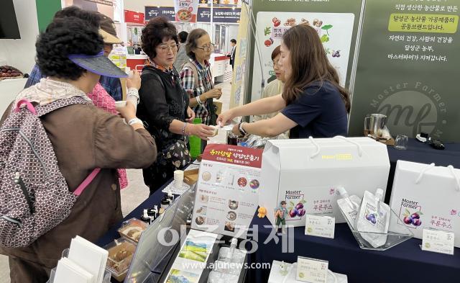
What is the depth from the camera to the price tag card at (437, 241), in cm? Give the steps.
Edge pixels: (422, 239), (454, 243)
Actual span across the view: about 9.8 cm
Span in the image = sqrt((454 - 422)^2 + (243 - 239)^2) = 32 px
Focal length: about 310 px
Depth = focal length * actual span / span in the image = 310 * 9.8 / 32 = 94.9 cm
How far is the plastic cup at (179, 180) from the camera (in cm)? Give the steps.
Edge pixels: (178, 169), (178, 188)
Actual span across the view: about 10.1 cm
Span in the image = 188 - 169 = 19 px
Depth = focal length * actual span / span in the image = 310 * 10.1 / 19 = 164.8 cm
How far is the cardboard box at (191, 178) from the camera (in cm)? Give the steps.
Edge pixels: (191, 169), (191, 185)
Actual span across the view: about 9.5 cm
Span in the image = 185 - 169 = 16 px
Depth = focal length * actual span / span in the image = 310 * 9.5 / 16 = 184.1 cm
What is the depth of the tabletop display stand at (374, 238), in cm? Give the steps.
Edge pixels: (344, 216), (412, 235)
Actual span across the view: about 21.2 cm
Span in the image = sqrt((412 - 344)^2 + (235 - 216)^2) = 71 px
Depth = focal length * actual span / span in the image = 310 * 21.2 / 71 = 92.6 cm
